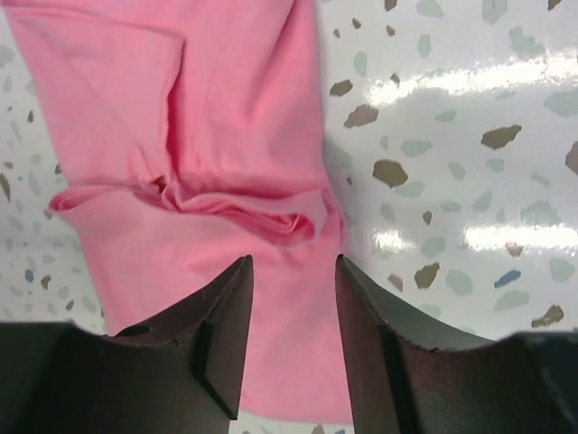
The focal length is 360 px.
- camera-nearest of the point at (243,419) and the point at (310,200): The point at (310,200)
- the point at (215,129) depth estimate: 8.9 inches
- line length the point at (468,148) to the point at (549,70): 2.0 inches
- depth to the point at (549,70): 7.0 inches
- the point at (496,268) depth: 8.4 inches
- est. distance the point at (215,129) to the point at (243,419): 9.9 inches
